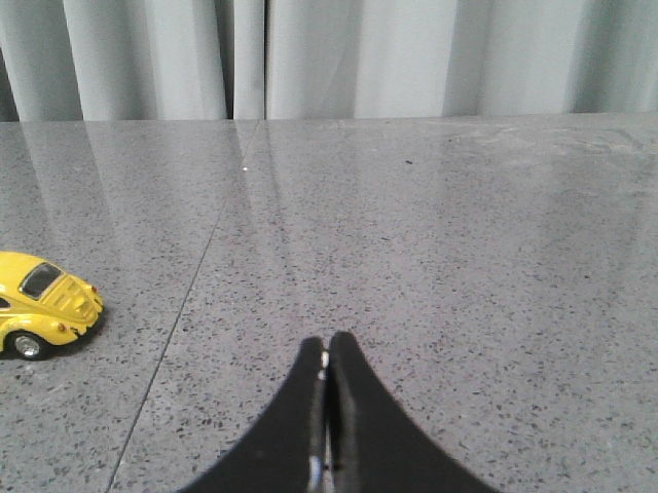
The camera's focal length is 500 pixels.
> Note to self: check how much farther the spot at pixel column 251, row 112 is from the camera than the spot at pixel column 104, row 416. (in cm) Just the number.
45.8
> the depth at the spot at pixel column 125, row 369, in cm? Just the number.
23.9
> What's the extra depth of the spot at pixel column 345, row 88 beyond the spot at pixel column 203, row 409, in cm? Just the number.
47.0
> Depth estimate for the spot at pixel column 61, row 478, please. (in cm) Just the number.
18.6
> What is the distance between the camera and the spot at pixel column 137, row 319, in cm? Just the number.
27.3
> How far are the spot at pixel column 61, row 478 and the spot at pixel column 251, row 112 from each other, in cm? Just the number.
54.6
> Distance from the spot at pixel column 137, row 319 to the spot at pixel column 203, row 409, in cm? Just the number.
8.1
